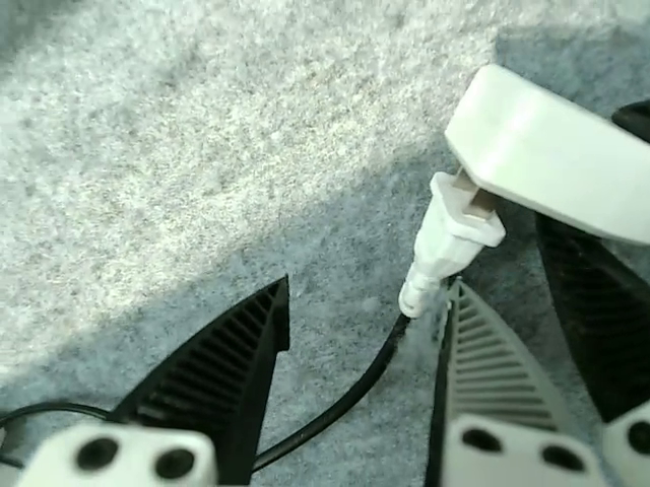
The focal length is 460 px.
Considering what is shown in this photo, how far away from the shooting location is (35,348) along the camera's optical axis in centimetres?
18.2

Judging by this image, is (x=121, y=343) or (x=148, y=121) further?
(x=121, y=343)

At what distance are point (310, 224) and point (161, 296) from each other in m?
0.063

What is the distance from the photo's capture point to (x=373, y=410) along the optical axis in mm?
196

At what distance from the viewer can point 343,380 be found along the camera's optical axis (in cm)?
18.8

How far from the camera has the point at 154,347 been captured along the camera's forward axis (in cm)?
18.1

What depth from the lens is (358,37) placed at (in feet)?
0.421

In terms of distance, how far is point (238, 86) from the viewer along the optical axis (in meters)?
0.135

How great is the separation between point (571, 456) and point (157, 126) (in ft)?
0.433

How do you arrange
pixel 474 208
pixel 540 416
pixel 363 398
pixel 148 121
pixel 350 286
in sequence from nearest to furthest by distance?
1. pixel 540 416
2. pixel 474 208
3. pixel 148 121
4. pixel 350 286
5. pixel 363 398

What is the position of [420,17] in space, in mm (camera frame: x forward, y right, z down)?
(126, 26, -62)

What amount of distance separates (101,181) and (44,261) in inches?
1.60

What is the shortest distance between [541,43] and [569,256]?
6.2 centimetres

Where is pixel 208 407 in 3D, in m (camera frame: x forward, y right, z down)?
(0.089, -0.022, 0.031)

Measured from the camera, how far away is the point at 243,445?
8.9 centimetres

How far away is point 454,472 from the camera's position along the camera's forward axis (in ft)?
0.223

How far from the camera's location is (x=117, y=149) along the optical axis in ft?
0.473

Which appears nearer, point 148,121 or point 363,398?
point 148,121

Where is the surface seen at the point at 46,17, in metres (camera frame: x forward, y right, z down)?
(0.127, -0.077, -0.063)

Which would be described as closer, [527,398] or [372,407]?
[527,398]

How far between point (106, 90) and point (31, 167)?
0.038m

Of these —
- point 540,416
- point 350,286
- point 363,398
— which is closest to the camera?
point 540,416

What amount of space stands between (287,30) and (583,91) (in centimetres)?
8.7
